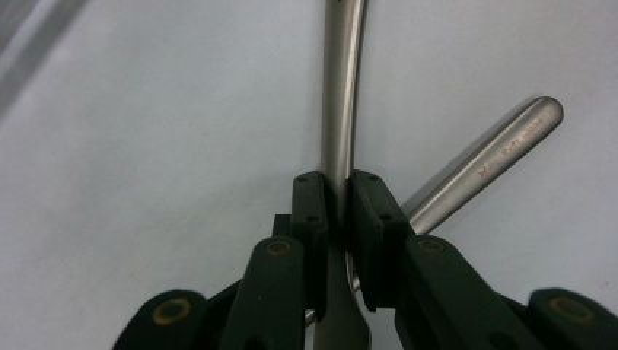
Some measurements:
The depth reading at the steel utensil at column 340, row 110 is 0.097 m.
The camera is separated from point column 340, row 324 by 0.088 m.
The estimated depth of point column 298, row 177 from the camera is 0.105 m.
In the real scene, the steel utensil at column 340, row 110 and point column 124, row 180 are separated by 0.075 m, point to point.
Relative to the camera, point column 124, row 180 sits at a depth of 0.106 m.
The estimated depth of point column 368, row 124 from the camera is 0.107 m.
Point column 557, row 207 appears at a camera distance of 0.114 m.
